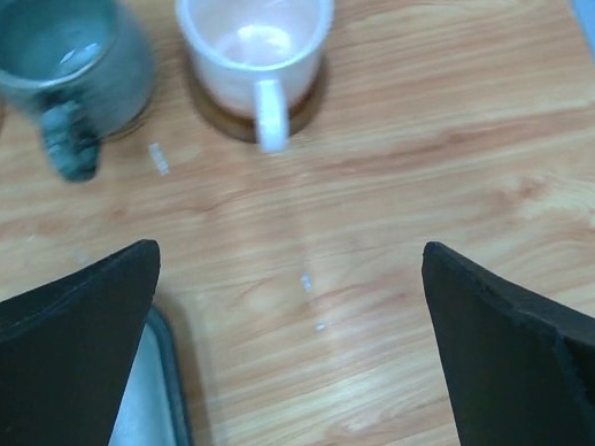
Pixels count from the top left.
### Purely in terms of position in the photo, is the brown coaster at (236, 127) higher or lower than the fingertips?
higher

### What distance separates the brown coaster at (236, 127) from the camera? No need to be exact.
13 in

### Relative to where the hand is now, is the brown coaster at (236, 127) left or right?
left

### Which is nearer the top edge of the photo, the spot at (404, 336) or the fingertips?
the fingertips

